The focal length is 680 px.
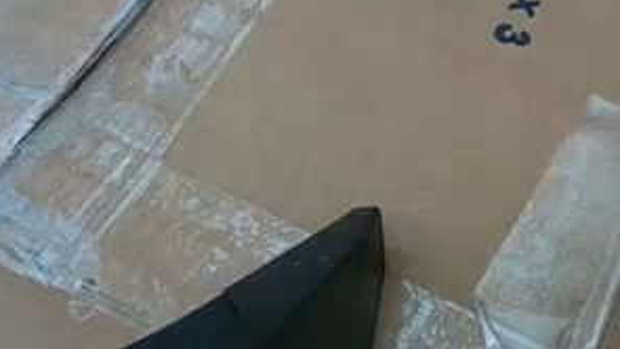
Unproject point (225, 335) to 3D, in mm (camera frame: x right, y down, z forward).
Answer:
(-8, 15, 70)

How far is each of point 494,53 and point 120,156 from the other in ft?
0.229

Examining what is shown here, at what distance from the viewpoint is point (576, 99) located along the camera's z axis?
0.374 ft

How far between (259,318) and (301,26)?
74 millimetres

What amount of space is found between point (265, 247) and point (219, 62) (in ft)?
0.127

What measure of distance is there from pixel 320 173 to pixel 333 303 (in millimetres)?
40

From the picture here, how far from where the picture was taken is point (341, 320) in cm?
8.8

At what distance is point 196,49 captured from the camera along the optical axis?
0.449 feet

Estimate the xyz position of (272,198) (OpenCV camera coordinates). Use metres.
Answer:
(-0.006, 0.004, 0.121)

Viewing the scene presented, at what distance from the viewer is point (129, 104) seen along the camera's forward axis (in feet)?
0.443

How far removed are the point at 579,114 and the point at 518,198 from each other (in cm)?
1.9

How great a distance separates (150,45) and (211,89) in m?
0.017

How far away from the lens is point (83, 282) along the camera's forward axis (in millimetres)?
125

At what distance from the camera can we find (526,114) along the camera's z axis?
11.6cm

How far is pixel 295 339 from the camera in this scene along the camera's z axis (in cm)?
7.3

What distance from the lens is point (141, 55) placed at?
139 mm

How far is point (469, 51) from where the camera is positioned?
12.3cm

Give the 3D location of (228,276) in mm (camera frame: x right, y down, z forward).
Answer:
(-13, 16, 117)
